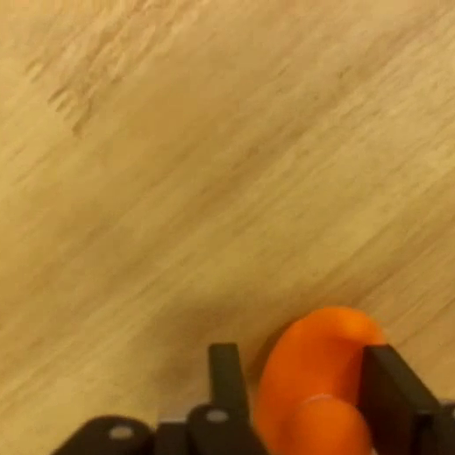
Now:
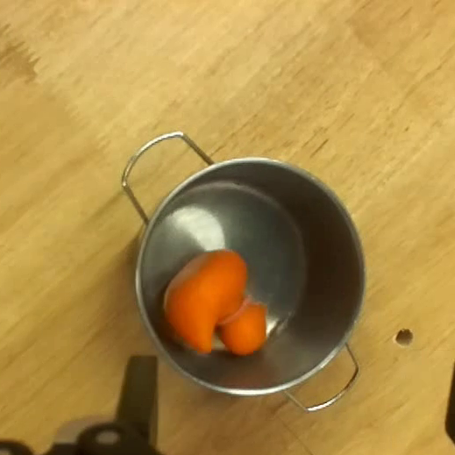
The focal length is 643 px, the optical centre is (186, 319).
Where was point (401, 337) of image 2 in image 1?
out of view
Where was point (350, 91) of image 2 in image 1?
out of view
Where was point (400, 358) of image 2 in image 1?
out of view
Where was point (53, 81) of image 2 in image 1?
out of view
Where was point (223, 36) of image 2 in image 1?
out of view
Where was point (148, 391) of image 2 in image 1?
on the gripper
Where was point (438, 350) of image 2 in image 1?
out of view
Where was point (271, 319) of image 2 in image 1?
out of view
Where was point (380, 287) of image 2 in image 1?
out of view
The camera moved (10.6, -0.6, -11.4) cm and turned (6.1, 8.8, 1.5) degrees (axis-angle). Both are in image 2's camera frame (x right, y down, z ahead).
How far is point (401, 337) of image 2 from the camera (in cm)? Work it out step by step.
In image 1: out of view, so can't triangulate
Depth by eye ≈ 34.6 cm
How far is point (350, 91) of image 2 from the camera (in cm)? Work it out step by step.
In image 1: out of view, so can't triangulate
Depth by eye ≈ 32.3 cm
